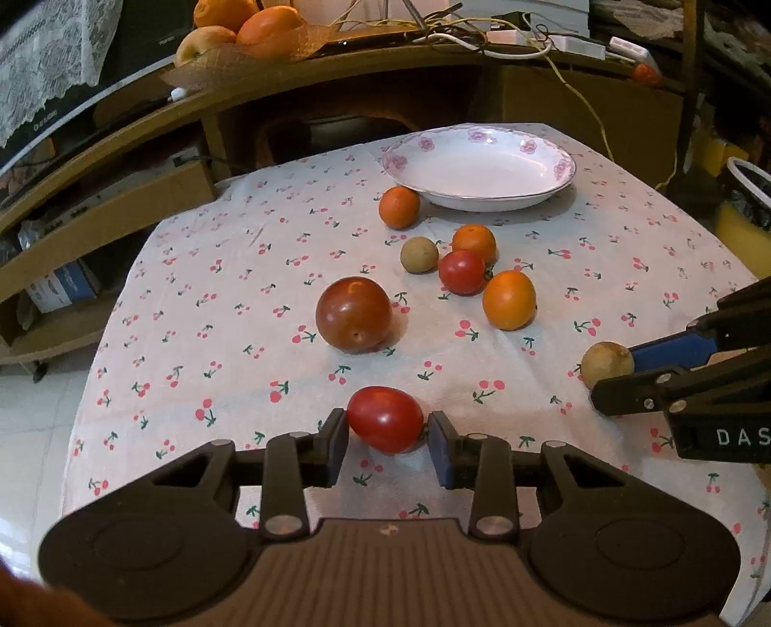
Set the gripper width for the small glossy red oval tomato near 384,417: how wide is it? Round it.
0.04 m
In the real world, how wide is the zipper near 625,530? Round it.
not visible
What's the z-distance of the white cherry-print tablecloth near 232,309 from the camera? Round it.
0.25 m
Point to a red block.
not in frame
